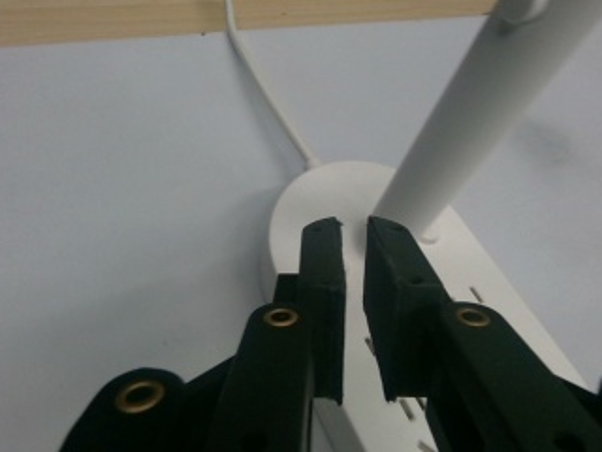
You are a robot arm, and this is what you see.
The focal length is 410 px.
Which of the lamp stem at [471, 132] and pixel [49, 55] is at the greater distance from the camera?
pixel [49, 55]
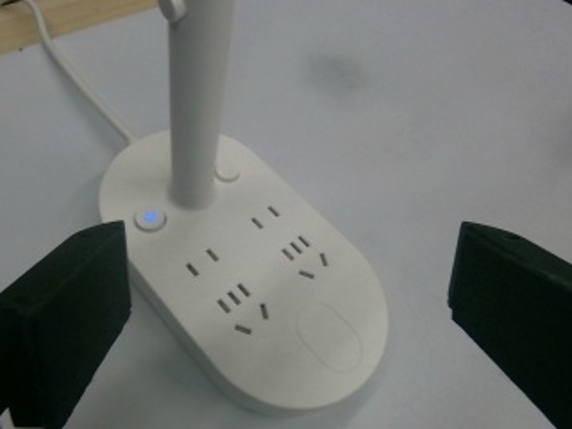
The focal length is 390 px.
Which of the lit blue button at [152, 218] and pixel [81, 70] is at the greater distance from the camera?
pixel [81, 70]
